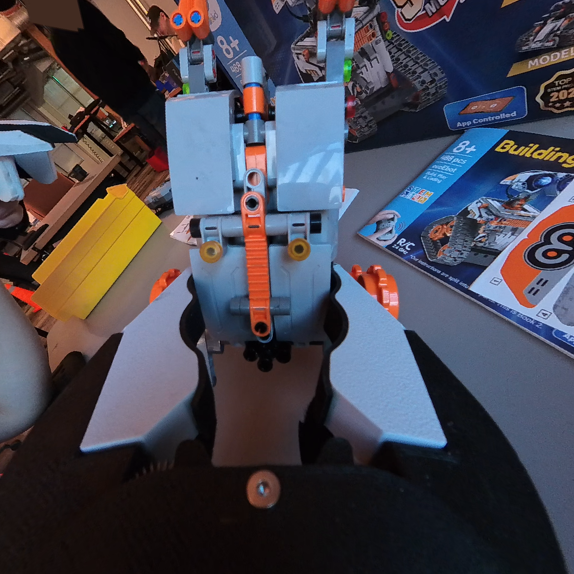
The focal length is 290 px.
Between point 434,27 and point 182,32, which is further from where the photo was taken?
point 434,27

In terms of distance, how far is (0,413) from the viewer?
0.351 metres

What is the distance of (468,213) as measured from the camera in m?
0.211

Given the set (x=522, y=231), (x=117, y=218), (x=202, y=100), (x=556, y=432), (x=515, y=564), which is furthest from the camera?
(x=117, y=218)

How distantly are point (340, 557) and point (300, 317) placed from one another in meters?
0.083

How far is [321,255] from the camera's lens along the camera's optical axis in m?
0.110

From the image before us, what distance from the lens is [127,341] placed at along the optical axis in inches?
3.31

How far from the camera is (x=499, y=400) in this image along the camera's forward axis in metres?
0.147

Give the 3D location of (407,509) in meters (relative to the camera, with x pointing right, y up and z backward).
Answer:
(0.020, -0.037, -0.049)

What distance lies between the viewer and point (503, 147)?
0.731 ft

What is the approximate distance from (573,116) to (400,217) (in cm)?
12.3

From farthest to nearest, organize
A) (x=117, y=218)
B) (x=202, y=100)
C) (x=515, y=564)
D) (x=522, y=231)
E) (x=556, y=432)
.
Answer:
(x=117, y=218), (x=522, y=231), (x=556, y=432), (x=202, y=100), (x=515, y=564)

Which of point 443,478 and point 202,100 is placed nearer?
point 443,478

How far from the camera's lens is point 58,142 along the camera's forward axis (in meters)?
0.262

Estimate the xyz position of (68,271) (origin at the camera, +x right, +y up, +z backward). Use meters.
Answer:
(-0.420, 0.028, -0.522)

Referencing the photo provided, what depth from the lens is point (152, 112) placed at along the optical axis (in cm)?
205.5

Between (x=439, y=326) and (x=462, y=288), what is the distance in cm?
2.7

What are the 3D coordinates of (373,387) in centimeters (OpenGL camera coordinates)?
(2.2, -2.6, -7.4)

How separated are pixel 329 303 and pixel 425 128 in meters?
0.246

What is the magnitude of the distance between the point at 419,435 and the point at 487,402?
11.3 cm

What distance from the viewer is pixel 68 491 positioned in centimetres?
5.0

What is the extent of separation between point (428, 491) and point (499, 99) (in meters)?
0.275

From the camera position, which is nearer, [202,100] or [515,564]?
[515,564]
